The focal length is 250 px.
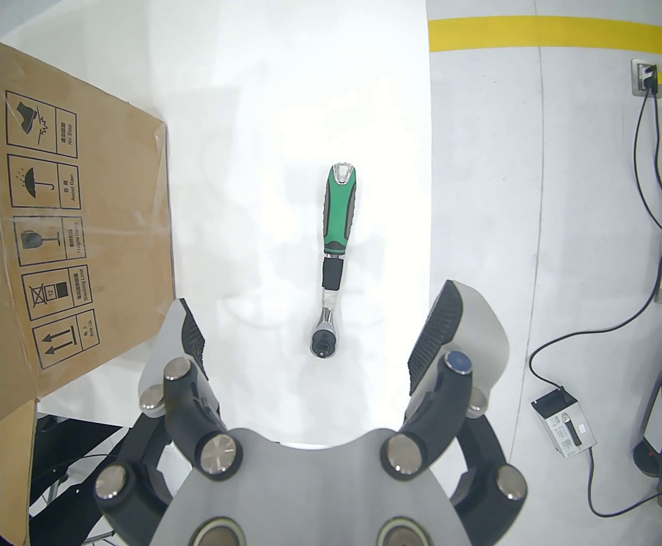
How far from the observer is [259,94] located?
24.2cm

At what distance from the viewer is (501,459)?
2.88 inches

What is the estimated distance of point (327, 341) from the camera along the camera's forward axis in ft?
0.885

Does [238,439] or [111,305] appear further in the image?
[111,305]

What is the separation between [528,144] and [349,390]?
0.945m

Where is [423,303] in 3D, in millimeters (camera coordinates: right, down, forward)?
(107, 27, 270)

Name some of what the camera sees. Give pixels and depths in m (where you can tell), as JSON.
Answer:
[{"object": "green-handled ratchet wrench", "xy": [333, 243], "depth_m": 0.246}, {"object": "cable", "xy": [551, 380]}]

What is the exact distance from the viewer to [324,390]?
12.21 inches

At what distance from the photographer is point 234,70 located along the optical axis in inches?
9.36

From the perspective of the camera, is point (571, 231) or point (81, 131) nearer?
point (81, 131)

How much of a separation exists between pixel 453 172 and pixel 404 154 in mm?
685

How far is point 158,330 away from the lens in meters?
0.282

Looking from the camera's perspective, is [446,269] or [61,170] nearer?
[61,170]

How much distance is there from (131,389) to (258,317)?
0.234m

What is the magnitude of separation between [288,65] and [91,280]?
26.4 cm

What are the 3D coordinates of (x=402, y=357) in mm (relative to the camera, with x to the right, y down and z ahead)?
(90, 89, 286)

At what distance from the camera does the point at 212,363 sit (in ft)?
1.072

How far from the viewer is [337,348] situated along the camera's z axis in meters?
0.296
